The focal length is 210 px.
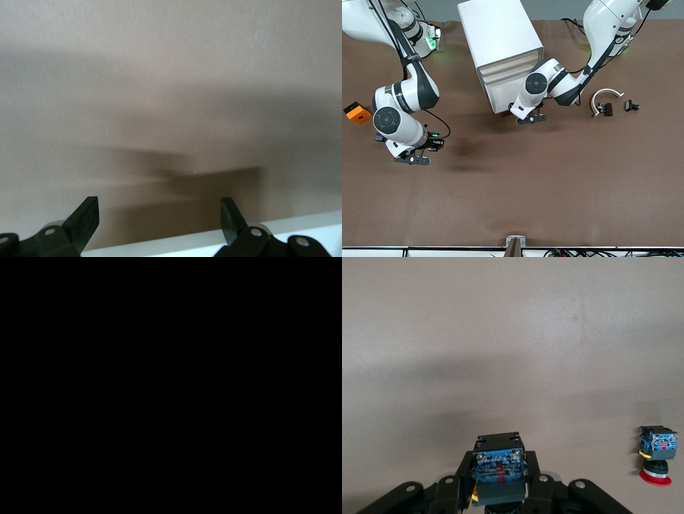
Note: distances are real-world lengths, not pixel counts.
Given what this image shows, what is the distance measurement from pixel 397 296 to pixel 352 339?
83 mm

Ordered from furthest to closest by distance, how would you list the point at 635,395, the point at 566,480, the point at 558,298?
1. the point at 566,480
2. the point at 635,395
3. the point at 558,298

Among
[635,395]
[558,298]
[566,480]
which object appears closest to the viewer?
[558,298]

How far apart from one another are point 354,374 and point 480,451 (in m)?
0.245

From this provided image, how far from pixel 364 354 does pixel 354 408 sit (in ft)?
0.253

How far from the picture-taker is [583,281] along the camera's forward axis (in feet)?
0.848

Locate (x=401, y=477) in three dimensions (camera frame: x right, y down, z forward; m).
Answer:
(-0.169, 0.136, 0.305)

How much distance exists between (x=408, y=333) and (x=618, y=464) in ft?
1.154

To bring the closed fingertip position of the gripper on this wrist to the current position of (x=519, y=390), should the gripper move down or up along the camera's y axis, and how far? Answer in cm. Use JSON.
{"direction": "up", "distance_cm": 5.5}

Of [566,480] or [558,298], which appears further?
[566,480]

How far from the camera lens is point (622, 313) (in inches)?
10.53

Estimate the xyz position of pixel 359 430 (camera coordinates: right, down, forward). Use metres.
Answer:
(-0.218, 0.062, 0.289)

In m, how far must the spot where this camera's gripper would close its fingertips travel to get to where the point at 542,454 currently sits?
0.155

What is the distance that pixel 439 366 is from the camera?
27.5 centimetres

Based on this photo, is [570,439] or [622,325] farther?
[570,439]

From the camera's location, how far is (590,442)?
30.2 cm

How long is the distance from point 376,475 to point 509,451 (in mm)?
279

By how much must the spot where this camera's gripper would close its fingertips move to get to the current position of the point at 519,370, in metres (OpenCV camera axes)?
(0.018, -0.081, 0.116)

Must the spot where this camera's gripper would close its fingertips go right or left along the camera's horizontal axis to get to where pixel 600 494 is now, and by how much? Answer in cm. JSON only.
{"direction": "right", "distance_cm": 5.3}

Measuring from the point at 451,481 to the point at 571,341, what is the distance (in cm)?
22.4

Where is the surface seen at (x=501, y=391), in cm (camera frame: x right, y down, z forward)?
(-1.7, 0.7, 28.4)

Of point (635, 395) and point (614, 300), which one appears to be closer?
point (614, 300)

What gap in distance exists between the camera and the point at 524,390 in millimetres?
285

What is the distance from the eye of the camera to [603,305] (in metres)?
0.265

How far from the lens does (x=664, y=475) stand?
0.284m

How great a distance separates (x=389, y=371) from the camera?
274mm

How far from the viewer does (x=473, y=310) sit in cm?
26.2
